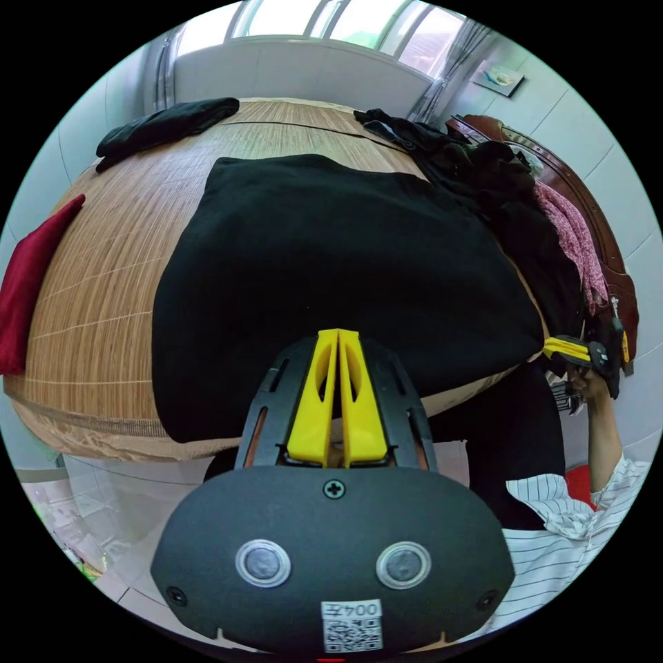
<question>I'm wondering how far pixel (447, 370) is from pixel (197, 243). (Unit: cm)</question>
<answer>29.3 cm</answer>
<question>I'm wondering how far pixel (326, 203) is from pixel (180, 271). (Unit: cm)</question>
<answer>18.7 cm</answer>
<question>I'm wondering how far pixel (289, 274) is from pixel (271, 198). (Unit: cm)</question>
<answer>11.7 cm</answer>
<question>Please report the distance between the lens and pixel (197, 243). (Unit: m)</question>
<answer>0.149 m</answer>
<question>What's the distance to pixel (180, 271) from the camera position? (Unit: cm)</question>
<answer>13.8 cm</answer>
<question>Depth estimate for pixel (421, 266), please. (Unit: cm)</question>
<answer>22.7 cm</answer>
